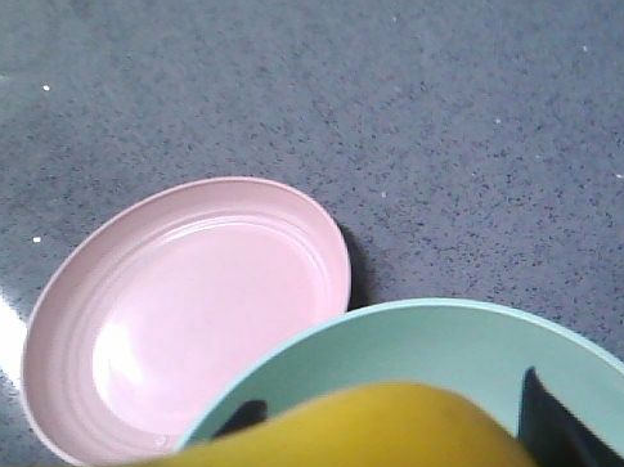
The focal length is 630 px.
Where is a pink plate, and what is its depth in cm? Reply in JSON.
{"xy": [205, 274], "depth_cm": 40.7}
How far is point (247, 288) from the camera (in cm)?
39.3
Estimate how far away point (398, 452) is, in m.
0.083
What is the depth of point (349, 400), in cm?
9.6
